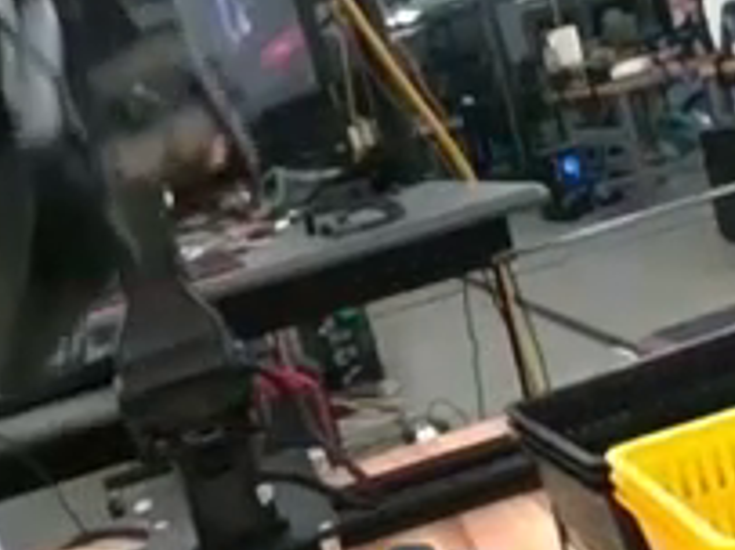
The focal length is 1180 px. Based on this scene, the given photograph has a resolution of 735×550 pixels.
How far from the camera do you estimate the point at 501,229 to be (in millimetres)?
1147

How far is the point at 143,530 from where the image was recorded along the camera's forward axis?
0.84 m

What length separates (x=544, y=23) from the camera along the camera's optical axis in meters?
4.64

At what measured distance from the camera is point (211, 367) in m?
0.71

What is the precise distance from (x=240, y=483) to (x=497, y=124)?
13.059ft

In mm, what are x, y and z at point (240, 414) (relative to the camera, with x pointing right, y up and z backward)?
(-80, -89, -735)

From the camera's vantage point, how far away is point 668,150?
15.222 ft

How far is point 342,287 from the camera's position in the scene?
112.9 cm

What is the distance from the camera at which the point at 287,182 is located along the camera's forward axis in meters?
1.47

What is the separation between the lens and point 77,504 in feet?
3.50

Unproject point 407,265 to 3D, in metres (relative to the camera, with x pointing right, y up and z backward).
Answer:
(0.038, 0.007, -1.137)

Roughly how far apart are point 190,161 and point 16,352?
3.80 inches

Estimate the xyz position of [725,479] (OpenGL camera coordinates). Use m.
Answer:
(0.140, -0.081, -0.456)

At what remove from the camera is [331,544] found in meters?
0.73
